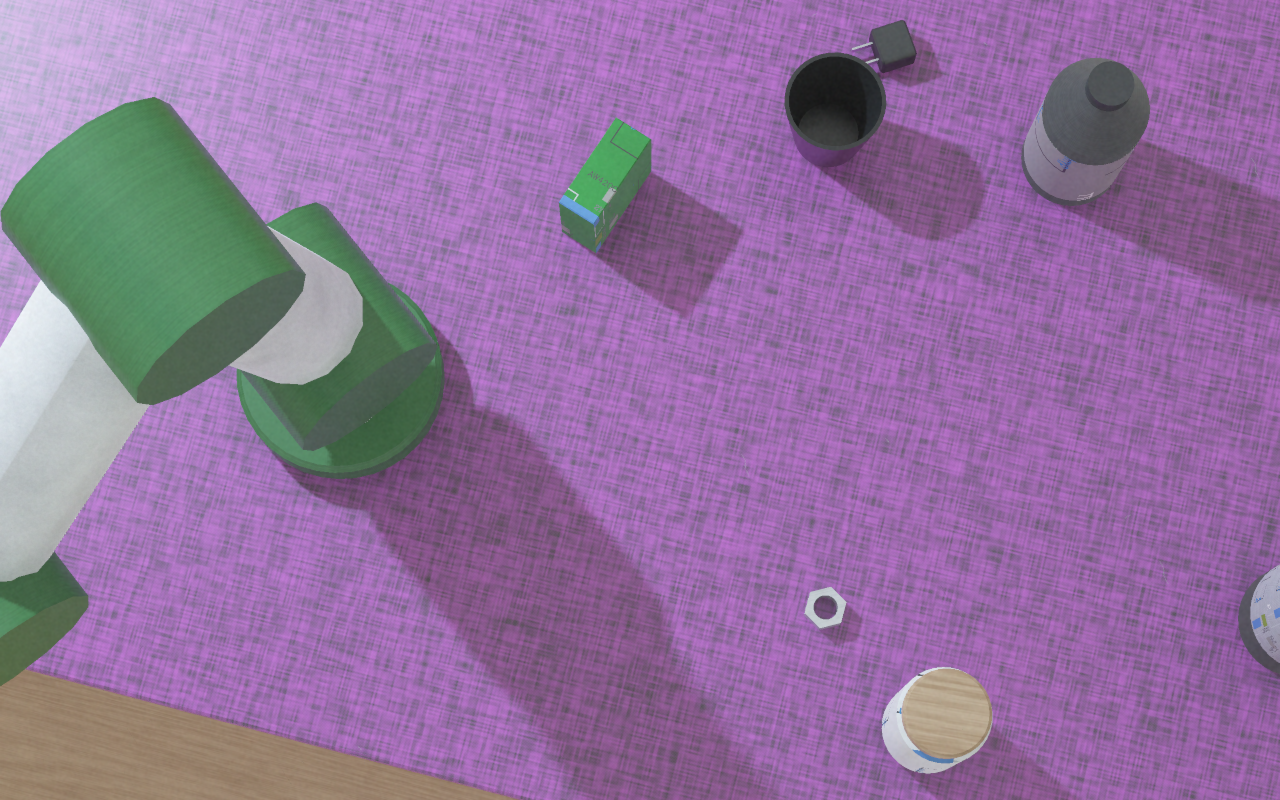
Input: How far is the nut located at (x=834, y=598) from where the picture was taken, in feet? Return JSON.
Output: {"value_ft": 6.3}
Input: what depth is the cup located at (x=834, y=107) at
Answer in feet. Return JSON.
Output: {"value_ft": 6.5}
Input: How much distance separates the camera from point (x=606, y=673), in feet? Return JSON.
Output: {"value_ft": 6.3}
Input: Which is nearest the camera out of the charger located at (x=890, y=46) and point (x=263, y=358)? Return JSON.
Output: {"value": "point (x=263, y=358)"}
